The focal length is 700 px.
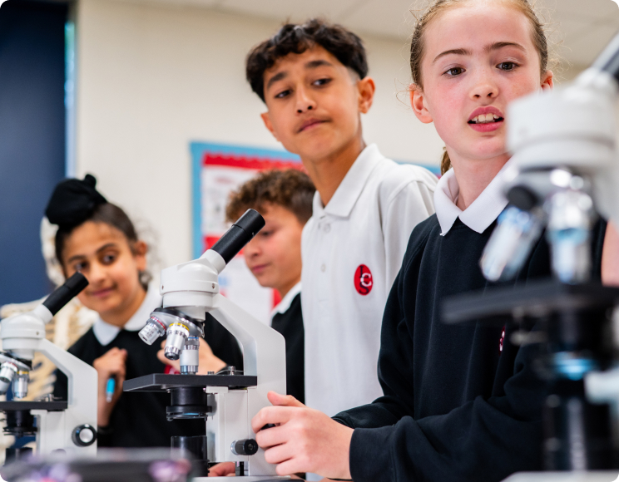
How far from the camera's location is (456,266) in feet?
3.65

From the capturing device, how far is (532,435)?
0.85 m

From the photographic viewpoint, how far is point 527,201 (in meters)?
0.56

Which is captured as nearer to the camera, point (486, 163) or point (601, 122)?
point (601, 122)

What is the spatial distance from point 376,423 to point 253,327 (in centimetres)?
25

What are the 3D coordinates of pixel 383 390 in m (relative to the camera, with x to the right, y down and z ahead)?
(0.13, 0.27, 1.25)

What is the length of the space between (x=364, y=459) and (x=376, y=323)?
0.63 metres

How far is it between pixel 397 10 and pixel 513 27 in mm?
2128

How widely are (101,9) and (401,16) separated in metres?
1.31

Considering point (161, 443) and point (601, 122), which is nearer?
point (601, 122)

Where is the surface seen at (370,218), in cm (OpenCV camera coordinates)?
(14, -5, 161)

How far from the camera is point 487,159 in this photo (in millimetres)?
1138

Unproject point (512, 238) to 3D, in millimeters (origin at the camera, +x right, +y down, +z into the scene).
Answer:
(169, -2, 582)

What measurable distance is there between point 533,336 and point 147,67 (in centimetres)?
266

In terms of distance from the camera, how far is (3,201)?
280 cm

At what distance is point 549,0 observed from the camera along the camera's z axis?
9.32 feet

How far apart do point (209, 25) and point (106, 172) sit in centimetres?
82

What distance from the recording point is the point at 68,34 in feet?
9.75

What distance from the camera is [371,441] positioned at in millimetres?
943

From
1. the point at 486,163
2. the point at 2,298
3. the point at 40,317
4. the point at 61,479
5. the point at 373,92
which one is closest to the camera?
the point at 61,479

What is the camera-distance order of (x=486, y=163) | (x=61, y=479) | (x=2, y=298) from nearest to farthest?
(x=61, y=479)
(x=486, y=163)
(x=2, y=298)

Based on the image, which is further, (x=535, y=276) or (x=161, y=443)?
(x=161, y=443)

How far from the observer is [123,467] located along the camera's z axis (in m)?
0.52
